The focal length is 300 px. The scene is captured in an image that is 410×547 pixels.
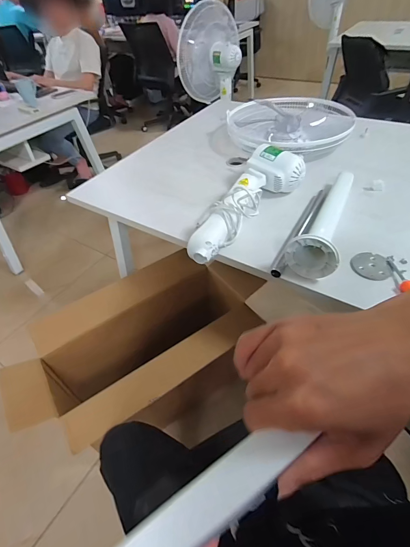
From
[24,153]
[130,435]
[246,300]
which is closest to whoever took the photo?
[130,435]

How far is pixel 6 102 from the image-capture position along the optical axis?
189.0 centimetres

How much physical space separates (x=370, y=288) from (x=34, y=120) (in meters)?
1.973

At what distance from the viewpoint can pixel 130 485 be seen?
0.607m

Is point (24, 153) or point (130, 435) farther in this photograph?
point (24, 153)

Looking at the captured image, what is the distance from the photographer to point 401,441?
57.0 centimetres

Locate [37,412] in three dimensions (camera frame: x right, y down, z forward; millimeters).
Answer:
(-423, 349, 745)

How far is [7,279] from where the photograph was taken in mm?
1879

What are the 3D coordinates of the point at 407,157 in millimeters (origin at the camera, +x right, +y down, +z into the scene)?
(688, -395, 1035)

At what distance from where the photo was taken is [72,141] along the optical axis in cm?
240.0

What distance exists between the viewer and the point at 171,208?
1.138m

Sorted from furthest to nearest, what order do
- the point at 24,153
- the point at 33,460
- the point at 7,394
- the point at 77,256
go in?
1. the point at 77,256
2. the point at 24,153
3. the point at 33,460
4. the point at 7,394

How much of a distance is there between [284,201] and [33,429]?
128.7 centimetres

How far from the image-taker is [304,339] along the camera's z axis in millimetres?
181

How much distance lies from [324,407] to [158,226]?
1047 millimetres

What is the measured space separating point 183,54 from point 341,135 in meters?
1.106

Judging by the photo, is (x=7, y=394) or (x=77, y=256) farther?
(x=77, y=256)

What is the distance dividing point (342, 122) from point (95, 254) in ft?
5.243

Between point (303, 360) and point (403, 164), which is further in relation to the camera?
point (403, 164)

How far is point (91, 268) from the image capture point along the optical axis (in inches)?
78.23

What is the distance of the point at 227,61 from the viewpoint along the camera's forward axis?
64.72 inches

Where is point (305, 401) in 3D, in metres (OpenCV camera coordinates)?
(0.053, 0.067, 0.161)

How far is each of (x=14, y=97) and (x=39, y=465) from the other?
2161mm
